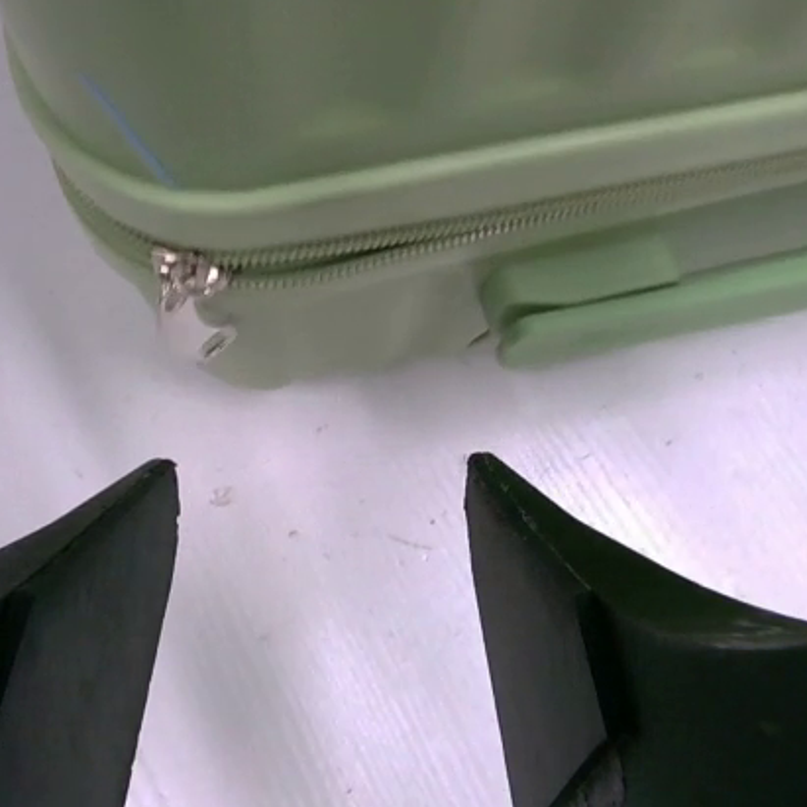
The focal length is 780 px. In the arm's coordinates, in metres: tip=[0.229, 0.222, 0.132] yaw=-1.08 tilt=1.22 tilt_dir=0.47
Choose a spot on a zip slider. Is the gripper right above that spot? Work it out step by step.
Zip slider: at (191, 277)
Where the gripper would land: (318, 547)
Gap right in the picture ≈ -0.025 m
Gap up in the picture ≈ 0.035 m
Picture right, in the arm's axes = (cos(yaw), sin(yaw)) = (cos(-1.08), sin(-1.08)) = (0.471, -0.882)
Picture up, in the arm's axes = (-sin(yaw), cos(yaw)) = (0.882, 0.471)
Move = gap right · picture right + gap up · picture up = -0.025 · (0.471, -0.882) + 0.035 · (0.882, 0.471) = (0.019, 0.039) m
Target = tip + move = (0.229, 0.222) + (0.019, 0.039) = (0.248, 0.261) m
Distance to move = √(0.019² + 0.039²) = 0.043 m
Lined up (within 0.02 m)? 0.043 ≥ 0.02, so no
